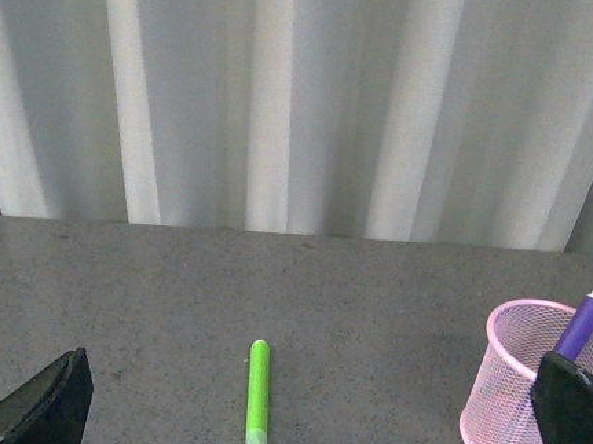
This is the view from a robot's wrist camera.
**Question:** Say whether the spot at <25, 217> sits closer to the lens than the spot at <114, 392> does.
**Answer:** no

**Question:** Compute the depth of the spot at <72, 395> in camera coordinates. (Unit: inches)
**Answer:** 3.4 inches

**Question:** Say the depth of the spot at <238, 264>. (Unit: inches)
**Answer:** 23.5 inches

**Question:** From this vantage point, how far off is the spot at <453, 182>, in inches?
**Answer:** 26.2 inches

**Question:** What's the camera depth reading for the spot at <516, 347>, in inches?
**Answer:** 16.6 inches

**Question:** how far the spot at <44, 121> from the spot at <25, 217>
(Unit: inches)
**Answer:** 4.9 inches

